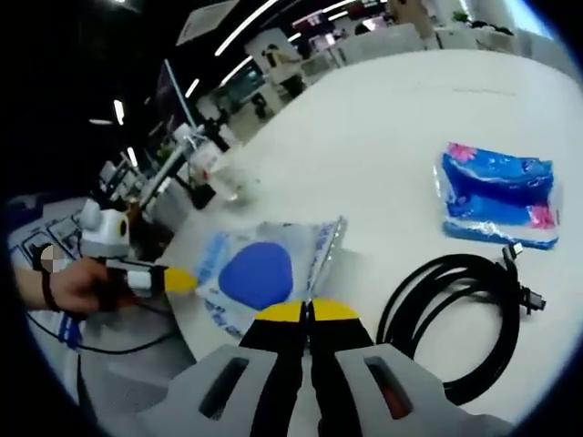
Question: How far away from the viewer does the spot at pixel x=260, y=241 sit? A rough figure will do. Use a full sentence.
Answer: The depth of the spot at pixel x=260, y=241 is 20 cm.

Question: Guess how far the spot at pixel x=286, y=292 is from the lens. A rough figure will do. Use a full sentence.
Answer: The distance from the camera to the spot at pixel x=286, y=292 comes out to 15 cm.

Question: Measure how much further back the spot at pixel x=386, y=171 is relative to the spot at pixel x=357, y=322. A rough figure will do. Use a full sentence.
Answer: Behind the spot at pixel x=357, y=322, at a greater camera distance, sits the spot at pixel x=386, y=171, by 13 cm.

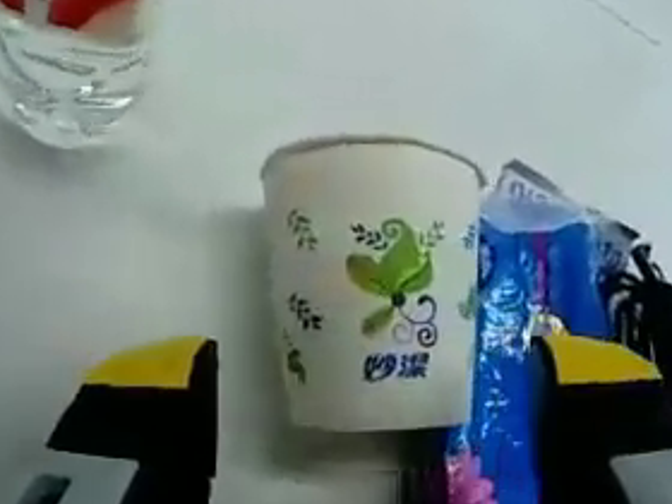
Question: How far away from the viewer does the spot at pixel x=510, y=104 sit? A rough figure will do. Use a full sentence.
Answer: The depth of the spot at pixel x=510, y=104 is 28 cm.

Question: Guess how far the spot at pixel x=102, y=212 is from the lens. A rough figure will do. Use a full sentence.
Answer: The distance from the camera to the spot at pixel x=102, y=212 comes out to 16 cm.

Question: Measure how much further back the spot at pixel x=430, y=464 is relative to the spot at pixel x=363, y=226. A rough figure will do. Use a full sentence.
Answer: Behind the spot at pixel x=363, y=226, at a greater camera distance, sits the spot at pixel x=430, y=464, by 3 cm.

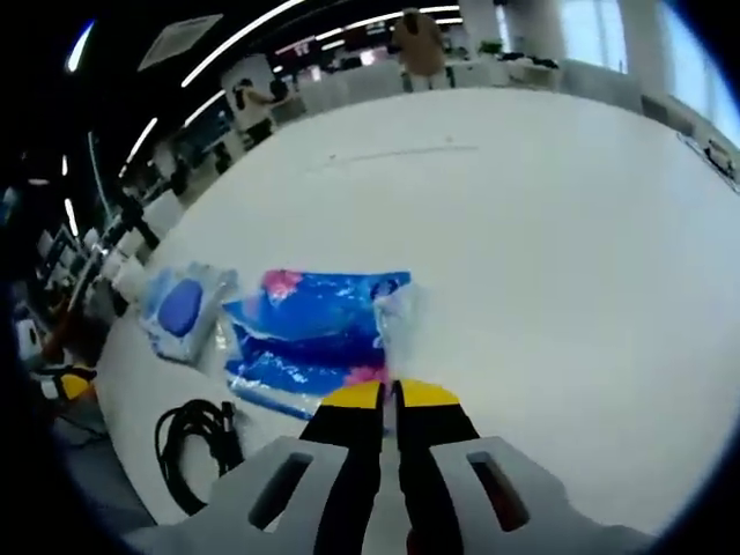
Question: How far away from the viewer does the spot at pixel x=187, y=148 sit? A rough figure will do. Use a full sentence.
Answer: The depth of the spot at pixel x=187, y=148 is 276 cm.

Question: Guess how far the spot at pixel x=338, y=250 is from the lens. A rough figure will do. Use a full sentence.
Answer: The distance from the camera to the spot at pixel x=338, y=250 comes out to 22 cm.

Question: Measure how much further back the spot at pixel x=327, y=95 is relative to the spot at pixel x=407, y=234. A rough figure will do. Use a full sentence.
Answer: Behind the spot at pixel x=407, y=234, at a greater camera distance, sits the spot at pixel x=327, y=95, by 65 cm.

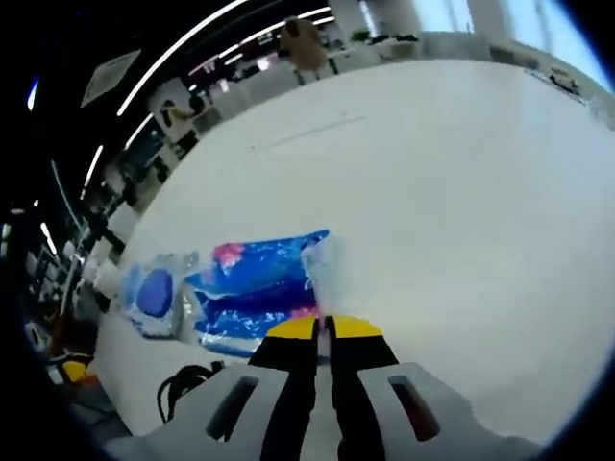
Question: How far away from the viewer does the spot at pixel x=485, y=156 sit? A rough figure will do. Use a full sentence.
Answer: The depth of the spot at pixel x=485, y=156 is 17 cm.

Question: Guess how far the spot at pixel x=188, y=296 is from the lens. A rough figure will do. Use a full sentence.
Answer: The distance from the camera to the spot at pixel x=188, y=296 comes out to 17 cm.

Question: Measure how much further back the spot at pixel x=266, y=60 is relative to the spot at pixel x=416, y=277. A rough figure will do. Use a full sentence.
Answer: Behind the spot at pixel x=416, y=277, at a greater camera distance, sits the spot at pixel x=266, y=60, by 230 cm.

